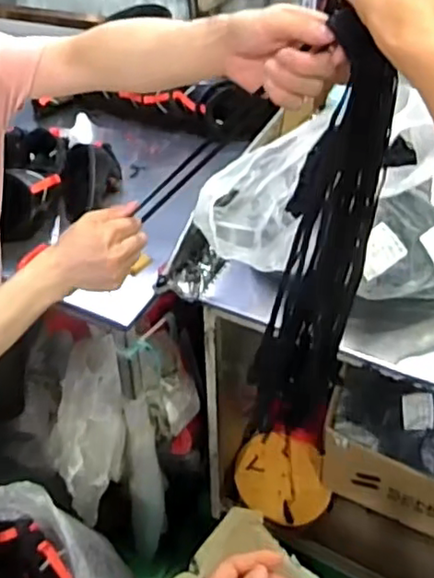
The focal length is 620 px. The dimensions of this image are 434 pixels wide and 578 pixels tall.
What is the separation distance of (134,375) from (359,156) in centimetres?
70.7

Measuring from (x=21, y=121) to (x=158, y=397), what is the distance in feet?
2.729

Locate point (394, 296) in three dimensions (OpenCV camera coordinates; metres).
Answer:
(0.283, 0.010, 1.020)

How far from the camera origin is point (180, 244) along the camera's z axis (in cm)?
108.5

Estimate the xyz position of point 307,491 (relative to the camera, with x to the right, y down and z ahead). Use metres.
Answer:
(0.216, 0.490, 1.569)

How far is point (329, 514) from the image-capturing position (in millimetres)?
1579

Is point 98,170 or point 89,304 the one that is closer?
point 89,304

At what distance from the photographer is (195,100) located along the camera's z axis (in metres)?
1.463

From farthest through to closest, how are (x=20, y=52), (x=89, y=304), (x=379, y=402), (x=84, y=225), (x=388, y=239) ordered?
(x=379, y=402) → (x=89, y=304) → (x=388, y=239) → (x=20, y=52) → (x=84, y=225)

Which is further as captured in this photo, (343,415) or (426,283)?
(343,415)

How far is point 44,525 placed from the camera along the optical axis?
1.016 metres

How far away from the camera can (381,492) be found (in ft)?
4.814

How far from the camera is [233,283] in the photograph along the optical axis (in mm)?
1129

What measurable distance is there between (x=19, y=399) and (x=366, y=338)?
2.520 feet

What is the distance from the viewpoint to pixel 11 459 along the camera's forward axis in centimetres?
153.1

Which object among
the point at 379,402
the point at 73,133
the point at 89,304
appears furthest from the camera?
the point at 73,133

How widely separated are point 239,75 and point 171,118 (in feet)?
3.385

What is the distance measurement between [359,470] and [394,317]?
56.9cm

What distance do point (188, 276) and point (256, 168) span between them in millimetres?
229

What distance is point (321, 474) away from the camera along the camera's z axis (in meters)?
1.571

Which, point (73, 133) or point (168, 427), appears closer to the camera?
point (168, 427)

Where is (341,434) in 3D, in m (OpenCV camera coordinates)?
(0.268, 0.315, 1.403)

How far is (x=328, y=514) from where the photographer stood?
5.180 ft
